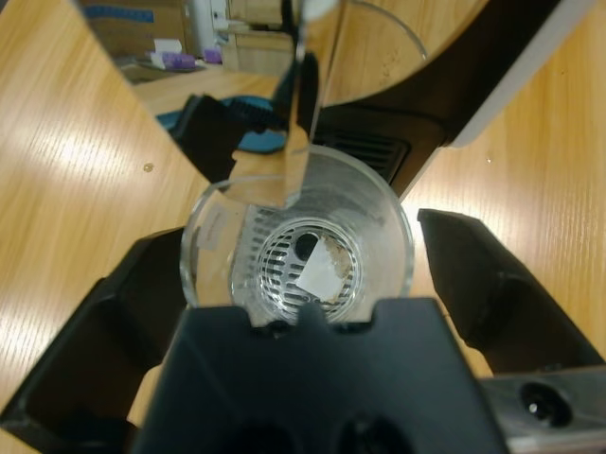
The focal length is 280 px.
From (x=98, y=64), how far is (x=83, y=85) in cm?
2.3

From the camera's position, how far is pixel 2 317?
0.203 m

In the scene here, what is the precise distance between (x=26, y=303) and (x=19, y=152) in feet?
0.422

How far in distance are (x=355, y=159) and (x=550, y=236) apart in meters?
0.175

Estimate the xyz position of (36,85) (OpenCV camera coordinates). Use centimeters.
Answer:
(-24.5, -14.3, 24.2)

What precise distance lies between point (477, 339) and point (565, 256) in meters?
0.159

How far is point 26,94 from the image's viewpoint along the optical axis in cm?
24.1

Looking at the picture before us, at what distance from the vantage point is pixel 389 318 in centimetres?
5.4

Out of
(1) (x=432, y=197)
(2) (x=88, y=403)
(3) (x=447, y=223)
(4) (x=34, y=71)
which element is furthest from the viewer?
(4) (x=34, y=71)

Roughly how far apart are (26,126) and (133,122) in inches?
4.04

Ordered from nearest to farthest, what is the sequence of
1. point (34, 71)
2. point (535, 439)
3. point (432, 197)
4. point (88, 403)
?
point (535, 439), point (88, 403), point (432, 197), point (34, 71)

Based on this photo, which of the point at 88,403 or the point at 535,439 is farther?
the point at 88,403

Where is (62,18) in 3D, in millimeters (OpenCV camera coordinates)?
(-237, -218, 256)

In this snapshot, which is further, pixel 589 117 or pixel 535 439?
pixel 589 117

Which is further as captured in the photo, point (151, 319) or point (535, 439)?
point (151, 319)

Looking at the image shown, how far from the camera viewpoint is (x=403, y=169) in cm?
10.2

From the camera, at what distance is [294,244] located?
6.54 inches

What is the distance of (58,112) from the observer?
0.769 ft

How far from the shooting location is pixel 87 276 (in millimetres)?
205

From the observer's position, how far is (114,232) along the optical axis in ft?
0.689

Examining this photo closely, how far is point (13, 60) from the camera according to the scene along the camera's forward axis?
0.251m

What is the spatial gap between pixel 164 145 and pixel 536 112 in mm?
284

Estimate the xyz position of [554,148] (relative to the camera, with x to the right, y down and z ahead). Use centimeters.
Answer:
(17.7, -7.0, 20.0)
